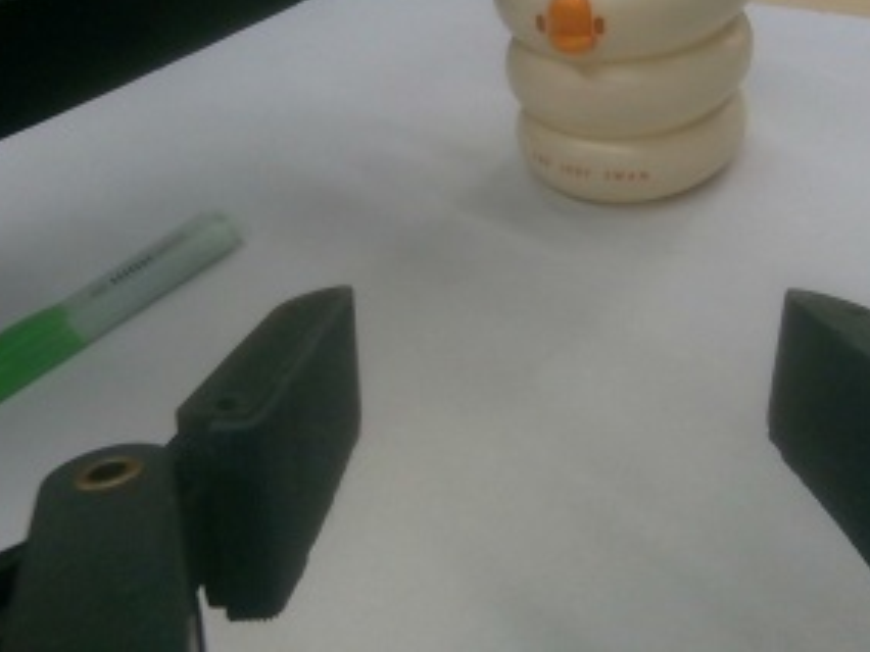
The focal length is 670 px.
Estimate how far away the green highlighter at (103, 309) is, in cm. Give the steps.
Real span: about 2.1 cm
Opposite edges: (88, 286), (115, 326)
Apparent span = sqrt((115 - 88)^2 + (326 - 286)^2) = 48 px
Depth = focal length * real span / apparent span = 670 * 2.1 / 48 = 29.3 cm
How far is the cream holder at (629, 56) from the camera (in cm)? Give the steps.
Real span: about 9.3 cm
Opposite edges: (510, 59), (748, 59)
Apparent span = 748 - 510 = 238 px
Depth = focal length * real span / apparent span = 670 * 9.3 / 238 = 26.2 cm
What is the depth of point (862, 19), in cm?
38.6
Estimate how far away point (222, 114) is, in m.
0.426
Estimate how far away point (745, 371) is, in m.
0.216
